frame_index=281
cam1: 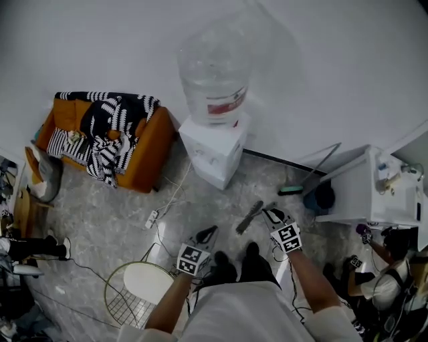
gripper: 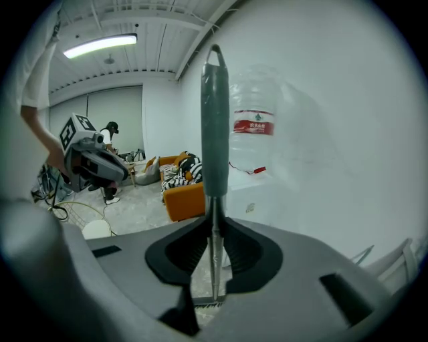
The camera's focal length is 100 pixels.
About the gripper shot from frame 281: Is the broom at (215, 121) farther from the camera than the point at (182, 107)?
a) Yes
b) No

b) No

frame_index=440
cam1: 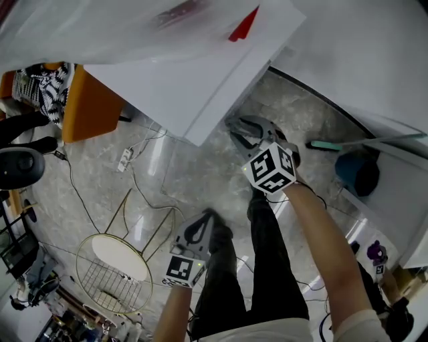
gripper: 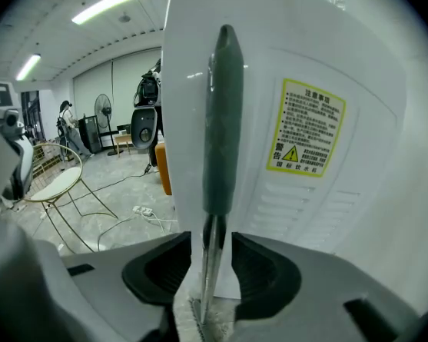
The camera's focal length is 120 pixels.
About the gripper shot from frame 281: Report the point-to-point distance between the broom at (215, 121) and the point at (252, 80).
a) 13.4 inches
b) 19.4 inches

b) 19.4 inches

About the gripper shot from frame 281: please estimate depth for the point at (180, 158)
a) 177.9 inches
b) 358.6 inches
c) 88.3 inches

c) 88.3 inches

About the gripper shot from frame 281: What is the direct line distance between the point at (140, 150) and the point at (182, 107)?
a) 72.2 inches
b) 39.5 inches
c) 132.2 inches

a) 72.2 inches

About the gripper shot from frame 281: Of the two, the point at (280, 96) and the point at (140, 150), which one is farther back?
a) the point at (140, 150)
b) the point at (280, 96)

a) the point at (140, 150)

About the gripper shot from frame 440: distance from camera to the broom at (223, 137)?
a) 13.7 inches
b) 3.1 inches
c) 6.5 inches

b) 3.1 inches

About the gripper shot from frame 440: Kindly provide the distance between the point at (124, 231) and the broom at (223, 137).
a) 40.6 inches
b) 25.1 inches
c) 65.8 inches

a) 40.6 inches

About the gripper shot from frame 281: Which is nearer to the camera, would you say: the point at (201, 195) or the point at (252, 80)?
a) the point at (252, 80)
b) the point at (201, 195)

a) the point at (252, 80)

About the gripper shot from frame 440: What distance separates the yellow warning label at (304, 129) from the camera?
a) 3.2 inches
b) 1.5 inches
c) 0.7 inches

a) 3.2 inches

